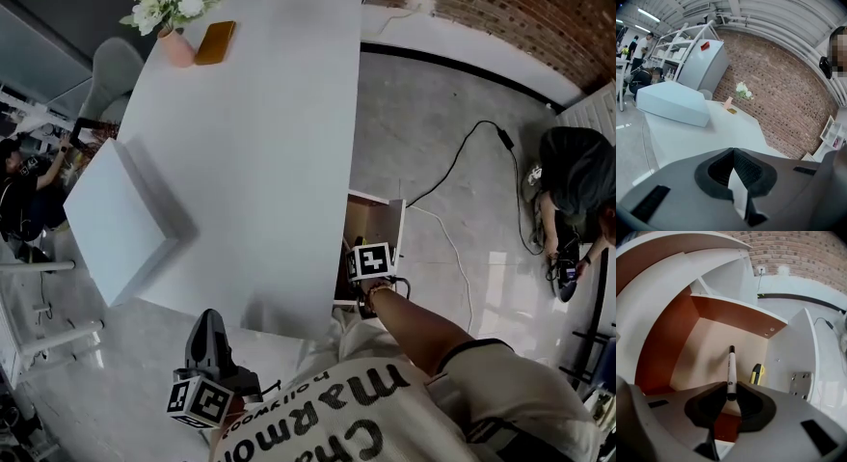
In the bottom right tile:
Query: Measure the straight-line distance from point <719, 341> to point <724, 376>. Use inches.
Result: 4 in.
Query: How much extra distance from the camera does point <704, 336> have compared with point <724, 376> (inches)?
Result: 1 in.
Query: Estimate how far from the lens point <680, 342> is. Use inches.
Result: 7 in.
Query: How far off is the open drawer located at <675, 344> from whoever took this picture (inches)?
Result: 6 in.
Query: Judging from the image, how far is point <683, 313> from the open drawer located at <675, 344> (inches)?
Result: 3 in.
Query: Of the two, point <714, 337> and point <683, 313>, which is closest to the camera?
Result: Point <683, 313>.
